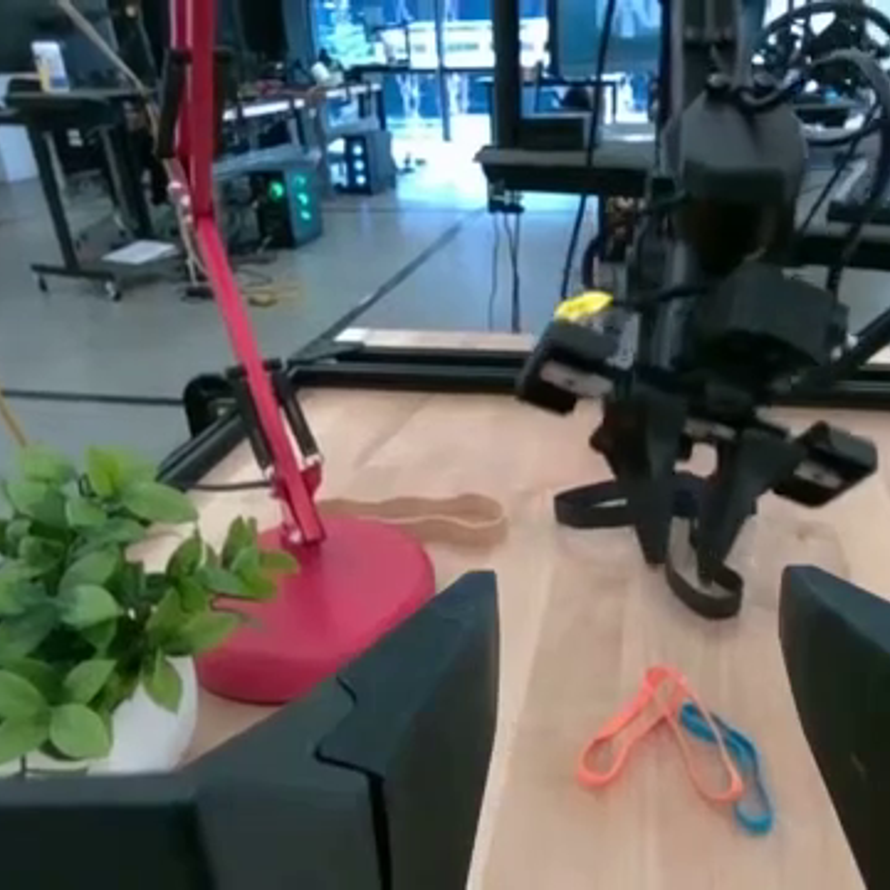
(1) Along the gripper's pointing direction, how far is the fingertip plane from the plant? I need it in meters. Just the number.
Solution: 0.142
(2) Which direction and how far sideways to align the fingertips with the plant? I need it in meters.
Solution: left 0.209
